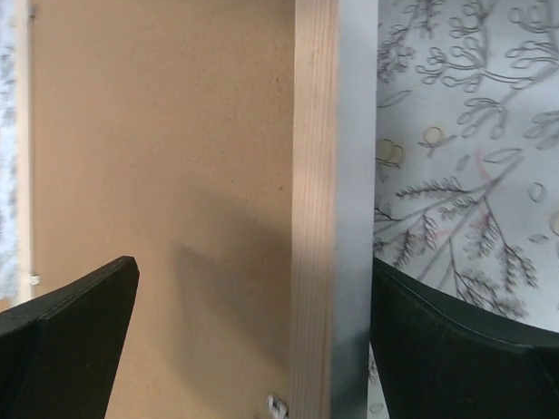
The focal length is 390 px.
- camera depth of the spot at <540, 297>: 14.2 cm.
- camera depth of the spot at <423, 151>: 16.2 cm.
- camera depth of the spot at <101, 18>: 23.6 cm.
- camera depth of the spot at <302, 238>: 11.9 cm.
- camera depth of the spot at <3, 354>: 6.4 cm.
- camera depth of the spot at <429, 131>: 16.1 cm.
